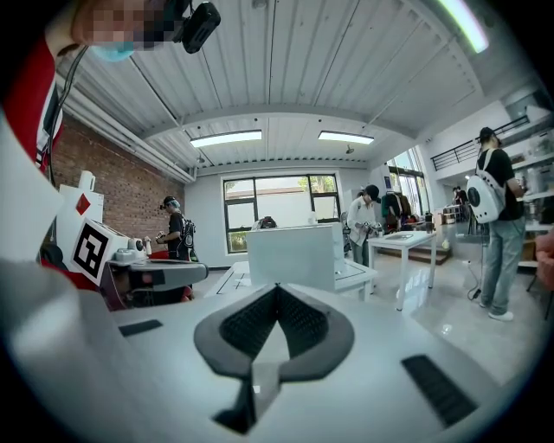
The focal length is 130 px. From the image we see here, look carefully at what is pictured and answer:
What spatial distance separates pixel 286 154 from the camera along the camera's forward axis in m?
3.171

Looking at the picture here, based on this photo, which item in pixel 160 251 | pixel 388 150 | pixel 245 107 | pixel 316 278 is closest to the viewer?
pixel 316 278

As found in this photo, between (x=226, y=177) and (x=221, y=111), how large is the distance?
7.072 feet

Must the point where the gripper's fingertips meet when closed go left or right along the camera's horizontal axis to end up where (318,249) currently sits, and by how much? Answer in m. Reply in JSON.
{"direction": "right", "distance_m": 0.130}

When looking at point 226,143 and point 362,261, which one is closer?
point 362,261

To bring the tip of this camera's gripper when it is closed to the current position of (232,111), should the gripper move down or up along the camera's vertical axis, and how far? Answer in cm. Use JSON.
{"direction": "up", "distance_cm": 165.7}

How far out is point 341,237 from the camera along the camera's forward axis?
23.22 inches

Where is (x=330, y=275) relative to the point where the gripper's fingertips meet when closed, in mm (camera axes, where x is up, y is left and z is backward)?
(-110, -166, -248)

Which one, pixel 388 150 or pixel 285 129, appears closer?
pixel 285 129

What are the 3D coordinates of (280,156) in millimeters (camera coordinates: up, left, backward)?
(1690, -119, -3245)

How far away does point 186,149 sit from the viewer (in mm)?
2329

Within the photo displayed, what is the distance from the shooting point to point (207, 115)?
4.976 ft

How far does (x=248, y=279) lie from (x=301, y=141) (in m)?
2.974

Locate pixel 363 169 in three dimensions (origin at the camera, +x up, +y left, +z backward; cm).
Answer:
(169.7, -290.1, -371.2)

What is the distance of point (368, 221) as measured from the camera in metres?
1.570

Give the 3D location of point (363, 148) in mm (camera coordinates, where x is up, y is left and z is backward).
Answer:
(1960, -2383, -2916)

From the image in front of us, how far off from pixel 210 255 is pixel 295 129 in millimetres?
3715

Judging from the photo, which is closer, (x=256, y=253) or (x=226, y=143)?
(x=256, y=253)

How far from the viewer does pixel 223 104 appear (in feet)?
4.823

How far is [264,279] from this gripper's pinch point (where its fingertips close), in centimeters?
41.7

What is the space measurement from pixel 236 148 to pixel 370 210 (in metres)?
2.883

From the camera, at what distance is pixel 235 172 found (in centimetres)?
352.4

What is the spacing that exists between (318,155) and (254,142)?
180.2cm

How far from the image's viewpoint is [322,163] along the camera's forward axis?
3.539 metres

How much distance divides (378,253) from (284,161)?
3.635 meters

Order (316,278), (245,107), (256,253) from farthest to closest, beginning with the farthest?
(245,107) → (256,253) → (316,278)

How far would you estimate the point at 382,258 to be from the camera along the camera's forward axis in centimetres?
262.9
